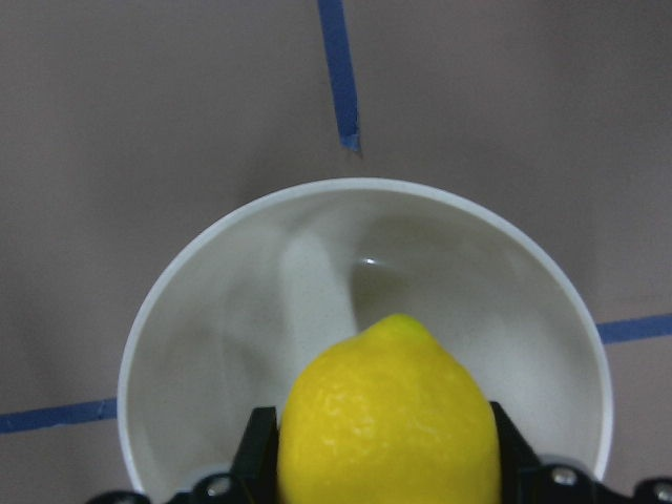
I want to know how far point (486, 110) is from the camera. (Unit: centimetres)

Approximately 19.8 cm

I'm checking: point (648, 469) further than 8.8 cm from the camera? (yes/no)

Yes

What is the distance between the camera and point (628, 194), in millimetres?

Approximately 201 mm

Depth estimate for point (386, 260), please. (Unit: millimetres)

Approximately 210 mm

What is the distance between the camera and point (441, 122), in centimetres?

Approximately 20.0 cm

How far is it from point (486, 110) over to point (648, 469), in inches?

Approximately 7.0 in

